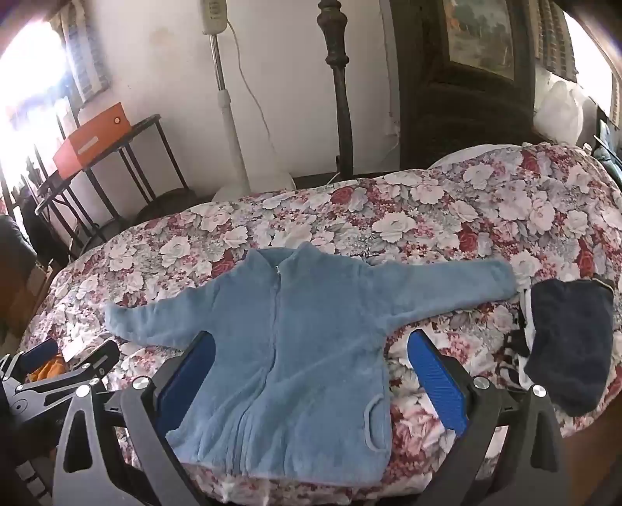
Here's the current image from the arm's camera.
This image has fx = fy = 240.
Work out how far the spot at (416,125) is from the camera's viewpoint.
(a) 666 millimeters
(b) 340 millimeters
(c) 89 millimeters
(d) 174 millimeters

a

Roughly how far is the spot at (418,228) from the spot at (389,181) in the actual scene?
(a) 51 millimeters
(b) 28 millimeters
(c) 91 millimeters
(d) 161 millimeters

d

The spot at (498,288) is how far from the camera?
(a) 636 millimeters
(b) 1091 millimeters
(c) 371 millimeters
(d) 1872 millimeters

c

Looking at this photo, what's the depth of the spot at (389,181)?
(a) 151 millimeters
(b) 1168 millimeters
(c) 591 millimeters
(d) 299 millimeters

c

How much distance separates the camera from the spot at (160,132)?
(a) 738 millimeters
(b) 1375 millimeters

a

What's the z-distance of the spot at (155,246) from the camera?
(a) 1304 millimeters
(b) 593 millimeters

b

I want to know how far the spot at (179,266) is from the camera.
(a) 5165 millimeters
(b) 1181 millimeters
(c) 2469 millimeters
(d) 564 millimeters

d

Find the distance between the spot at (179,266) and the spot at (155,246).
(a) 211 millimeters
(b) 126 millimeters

b

